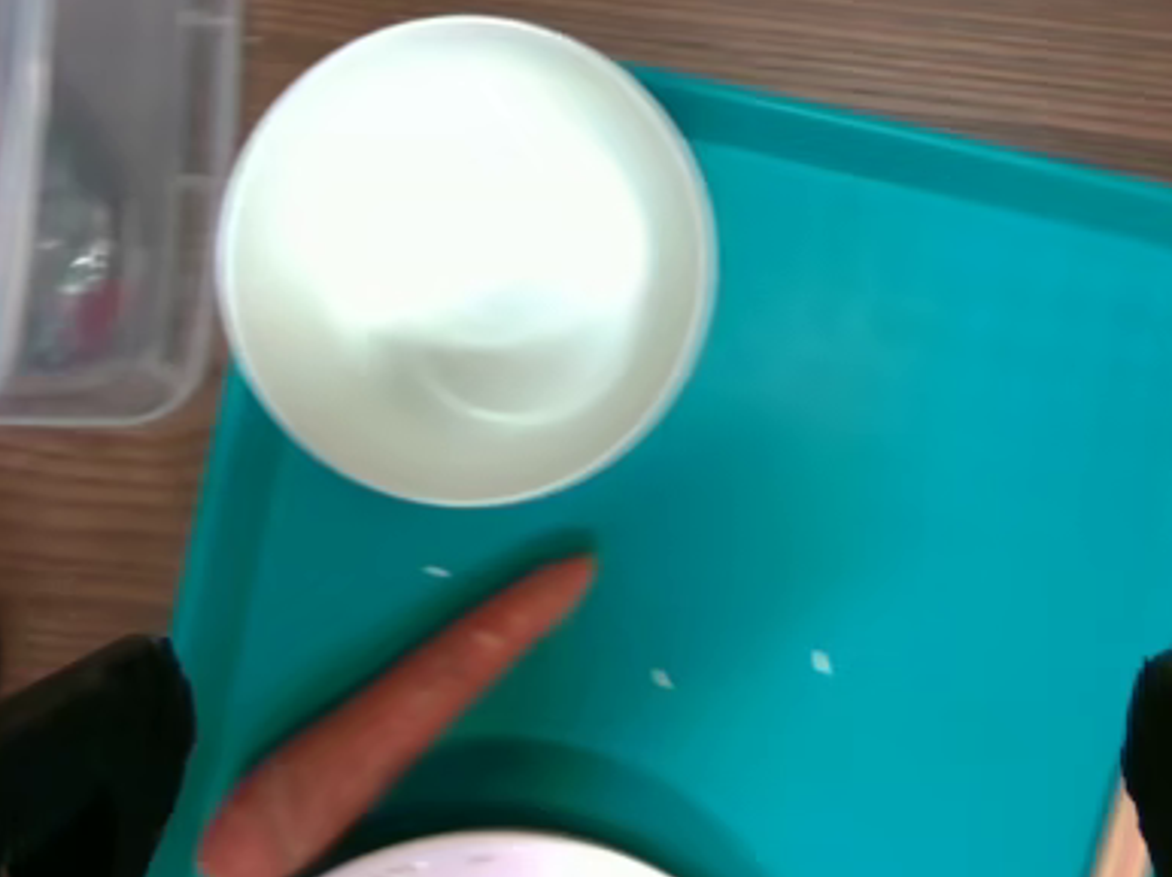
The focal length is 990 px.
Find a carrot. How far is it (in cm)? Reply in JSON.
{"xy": [311, 790], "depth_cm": 25.6}
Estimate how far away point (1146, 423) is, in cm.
29.1
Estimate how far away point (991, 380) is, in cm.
29.0
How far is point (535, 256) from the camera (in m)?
0.267
